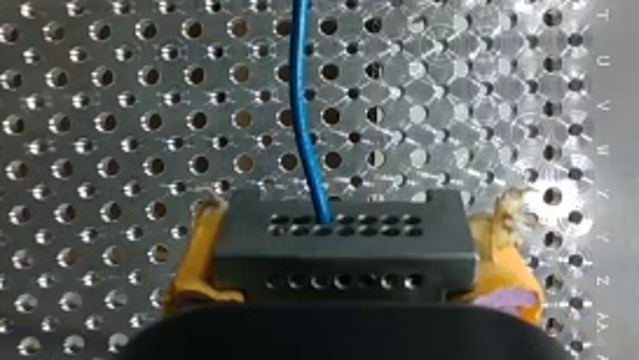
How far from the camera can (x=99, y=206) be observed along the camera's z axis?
1.045 feet

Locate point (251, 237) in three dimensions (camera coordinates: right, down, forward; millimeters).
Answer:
(-11, 10, 117)

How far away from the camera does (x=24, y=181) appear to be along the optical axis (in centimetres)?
31.8

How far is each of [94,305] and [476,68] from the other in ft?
0.666

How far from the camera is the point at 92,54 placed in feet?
1.032

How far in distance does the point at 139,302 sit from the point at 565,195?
0.657ft

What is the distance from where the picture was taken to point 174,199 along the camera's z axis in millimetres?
318

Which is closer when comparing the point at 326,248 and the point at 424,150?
the point at 326,248

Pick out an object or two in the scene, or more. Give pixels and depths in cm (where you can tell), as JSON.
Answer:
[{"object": "dark grey connector", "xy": [338, 227], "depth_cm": 11.9}, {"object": "blue cable", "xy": [300, 54]}]

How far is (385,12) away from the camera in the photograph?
31.2 cm

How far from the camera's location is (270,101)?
0.315m

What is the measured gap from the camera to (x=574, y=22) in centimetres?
31.2

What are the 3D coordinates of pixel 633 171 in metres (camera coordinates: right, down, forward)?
(0.143, -0.004, 0.316)

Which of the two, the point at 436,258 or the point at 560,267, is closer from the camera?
the point at 436,258

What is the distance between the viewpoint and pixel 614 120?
31.5 centimetres

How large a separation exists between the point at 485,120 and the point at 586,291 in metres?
0.092

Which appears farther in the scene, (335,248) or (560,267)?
(560,267)

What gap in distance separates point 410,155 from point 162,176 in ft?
0.369
